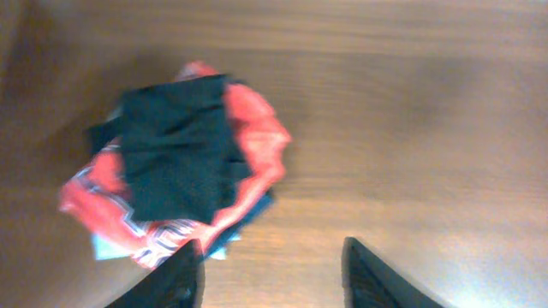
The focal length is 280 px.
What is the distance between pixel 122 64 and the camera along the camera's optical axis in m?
0.507

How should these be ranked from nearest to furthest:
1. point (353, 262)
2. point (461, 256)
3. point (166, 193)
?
point (353, 262) → point (166, 193) → point (461, 256)

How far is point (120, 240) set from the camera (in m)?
0.311

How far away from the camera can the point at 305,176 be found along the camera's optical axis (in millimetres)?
469

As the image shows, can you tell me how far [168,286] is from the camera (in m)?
0.066

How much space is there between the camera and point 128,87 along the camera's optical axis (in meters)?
0.497

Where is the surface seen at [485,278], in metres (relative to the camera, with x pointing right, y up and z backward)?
(0.337, -0.198, -0.440)

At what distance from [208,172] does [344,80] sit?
1.061 ft

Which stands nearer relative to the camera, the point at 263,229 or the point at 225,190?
the point at 225,190

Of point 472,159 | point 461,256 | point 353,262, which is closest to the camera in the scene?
point 353,262

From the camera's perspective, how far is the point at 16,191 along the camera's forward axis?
44.9 cm

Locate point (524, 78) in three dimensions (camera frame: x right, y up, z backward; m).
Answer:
(0.475, 0.146, -0.525)

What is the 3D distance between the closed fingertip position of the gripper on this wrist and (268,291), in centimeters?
37.6

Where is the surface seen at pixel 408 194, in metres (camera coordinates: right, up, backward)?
(0.225, -0.068, -0.467)

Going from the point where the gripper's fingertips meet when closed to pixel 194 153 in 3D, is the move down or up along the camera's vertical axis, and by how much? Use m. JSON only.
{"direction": "up", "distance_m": 0.035}

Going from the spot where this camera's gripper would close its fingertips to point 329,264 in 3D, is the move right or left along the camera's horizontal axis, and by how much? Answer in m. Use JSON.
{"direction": "right", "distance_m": 0.086}

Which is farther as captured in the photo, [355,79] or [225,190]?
[355,79]

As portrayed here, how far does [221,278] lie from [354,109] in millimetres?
361

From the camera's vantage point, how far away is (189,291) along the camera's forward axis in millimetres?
86

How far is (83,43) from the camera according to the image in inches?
20.27

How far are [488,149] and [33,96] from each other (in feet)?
2.669

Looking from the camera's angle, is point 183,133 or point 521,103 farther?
point 521,103

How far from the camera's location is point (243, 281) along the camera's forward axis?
0.429 metres

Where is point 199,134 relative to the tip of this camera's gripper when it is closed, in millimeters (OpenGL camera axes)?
(-87, 57, -231)

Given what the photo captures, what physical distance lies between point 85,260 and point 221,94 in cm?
34.5

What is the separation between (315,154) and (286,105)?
0.102 meters

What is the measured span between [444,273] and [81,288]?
567 millimetres
